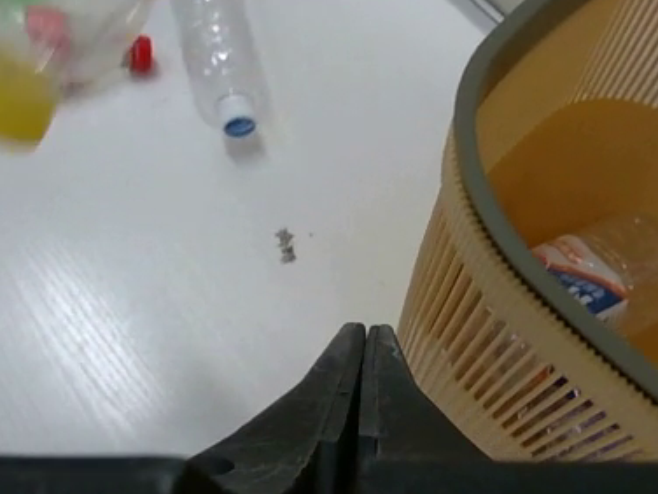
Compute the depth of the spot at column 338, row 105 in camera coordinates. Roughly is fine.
62 centimeters.
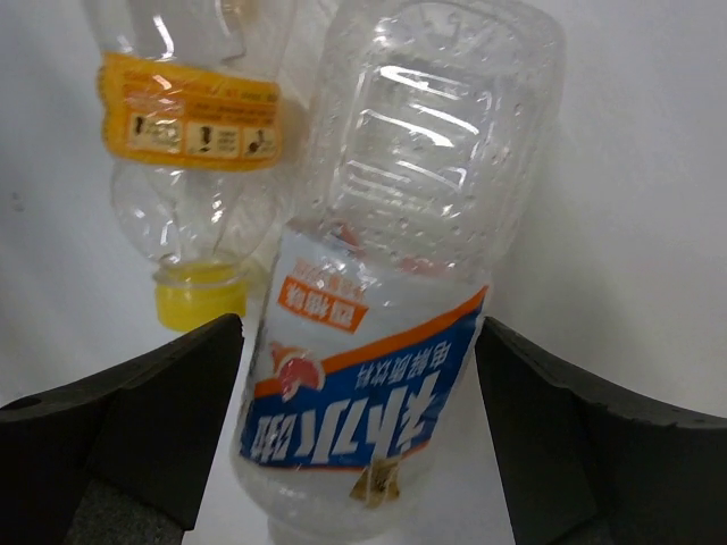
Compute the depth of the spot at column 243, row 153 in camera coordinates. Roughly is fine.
14 centimeters.
